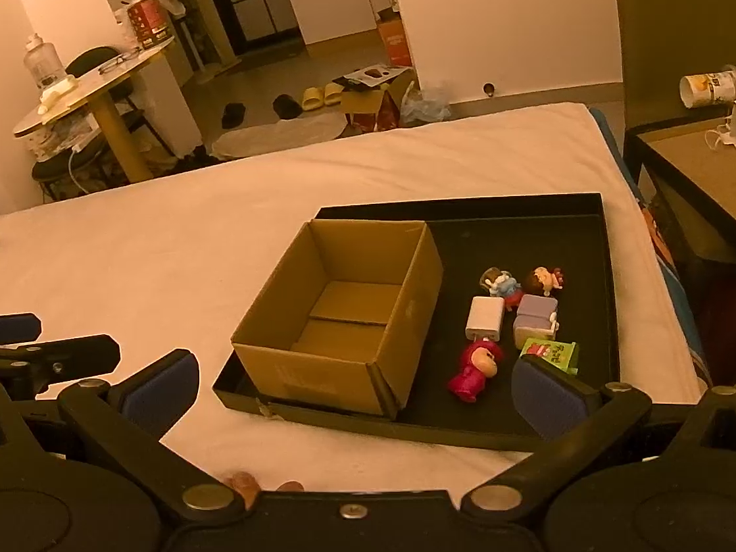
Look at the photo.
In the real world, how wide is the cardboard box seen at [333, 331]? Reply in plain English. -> The real width of the cardboard box seen at [333, 331] is roughly 18.4 centimetres.
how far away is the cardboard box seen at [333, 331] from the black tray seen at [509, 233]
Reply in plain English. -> The vector from the black tray seen at [509, 233] to the cardboard box seen at [333, 331] has a length of 26.4 centimetres.
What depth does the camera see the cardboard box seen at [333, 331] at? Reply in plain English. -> The camera is separated from the cardboard box seen at [333, 331] by 57.0 centimetres.
